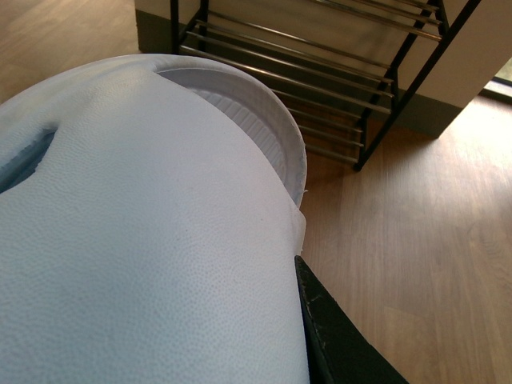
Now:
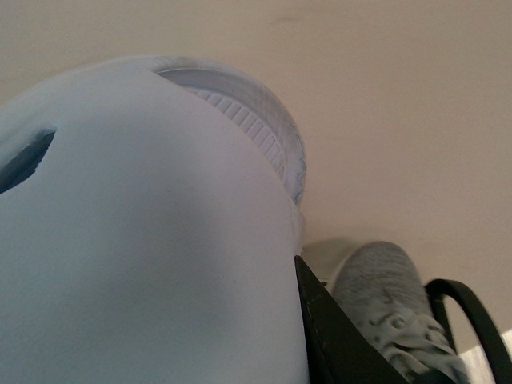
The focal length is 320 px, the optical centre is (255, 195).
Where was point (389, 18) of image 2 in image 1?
out of view
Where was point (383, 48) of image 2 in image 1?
out of view
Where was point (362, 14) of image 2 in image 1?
out of view
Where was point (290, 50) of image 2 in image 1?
out of view
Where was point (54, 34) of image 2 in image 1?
out of view
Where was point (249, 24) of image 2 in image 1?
out of view
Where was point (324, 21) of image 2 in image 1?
out of view
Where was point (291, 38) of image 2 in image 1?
out of view
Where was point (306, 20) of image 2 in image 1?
out of view
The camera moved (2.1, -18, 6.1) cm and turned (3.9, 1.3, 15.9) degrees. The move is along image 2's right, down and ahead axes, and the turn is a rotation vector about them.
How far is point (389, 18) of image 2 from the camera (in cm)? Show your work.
Same point in image 1: out of view, so can't triangulate
Depth ≈ 18.9 cm
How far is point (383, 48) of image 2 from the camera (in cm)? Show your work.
Same point in image 1: out of view, so can't triangulate
Depth ≈ 20.2 cm
